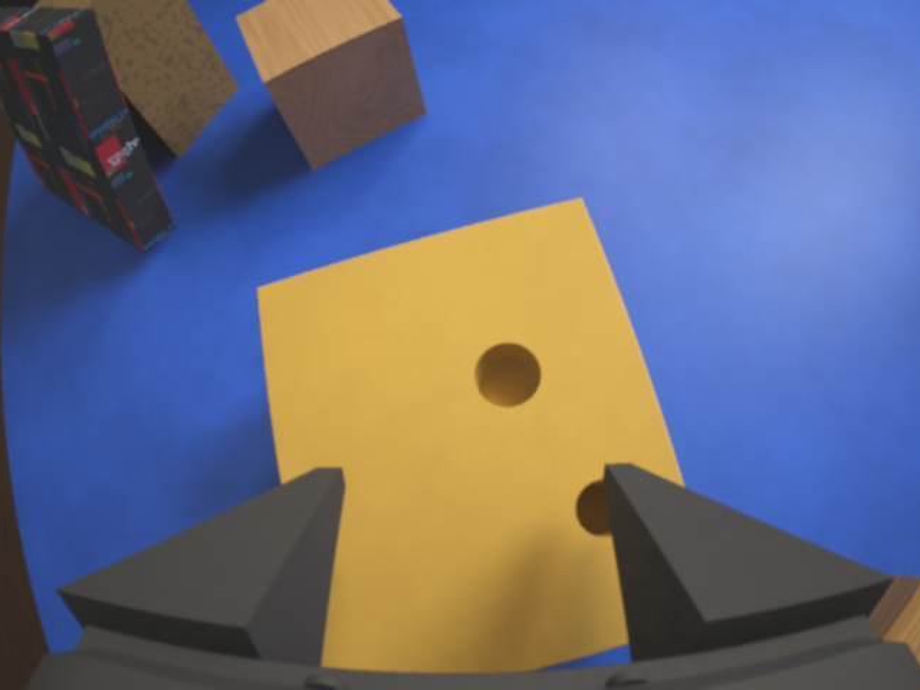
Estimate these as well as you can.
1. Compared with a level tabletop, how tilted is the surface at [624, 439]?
0 degrees.
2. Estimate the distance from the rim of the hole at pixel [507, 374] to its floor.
1.2 centimetres.
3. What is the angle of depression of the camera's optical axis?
70 degrees.
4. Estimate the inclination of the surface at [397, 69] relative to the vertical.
0 degrees.
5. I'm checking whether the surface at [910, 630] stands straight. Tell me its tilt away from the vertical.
90 degrees.
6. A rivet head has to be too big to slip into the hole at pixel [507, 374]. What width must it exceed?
1.7 centimetres.
